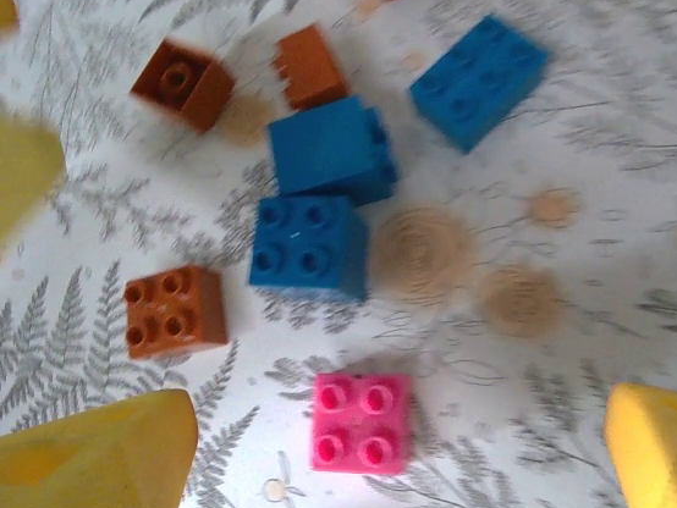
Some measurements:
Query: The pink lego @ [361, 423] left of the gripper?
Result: Yes.
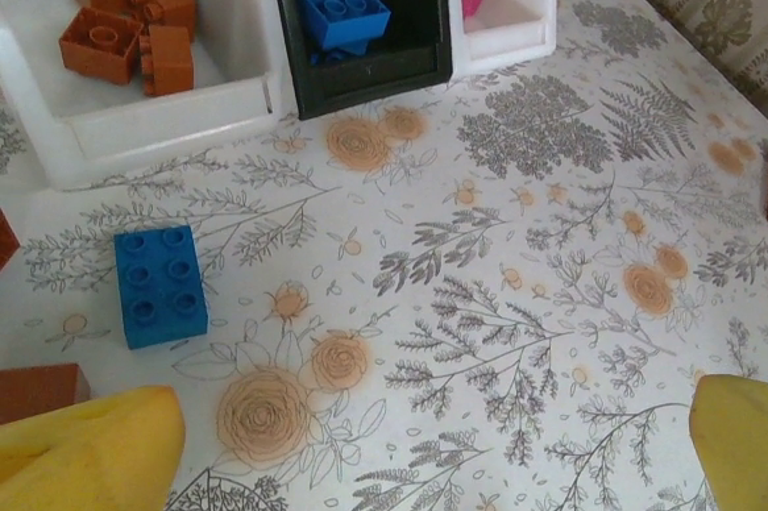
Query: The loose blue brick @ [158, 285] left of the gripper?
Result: Yes.
